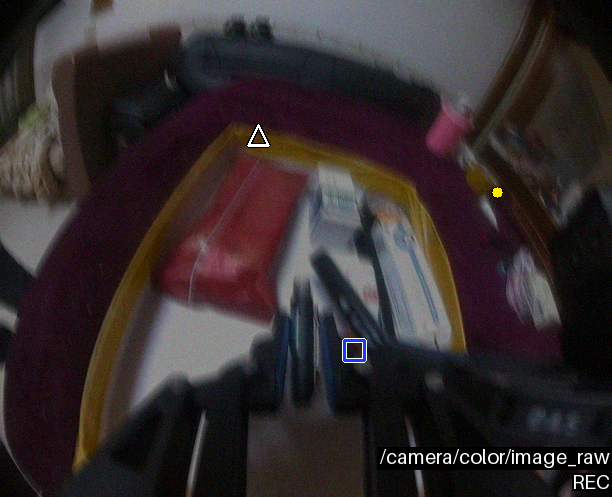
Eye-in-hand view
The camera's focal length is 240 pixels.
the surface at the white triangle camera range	0.221m
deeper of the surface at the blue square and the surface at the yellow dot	the surface at the yellow dot
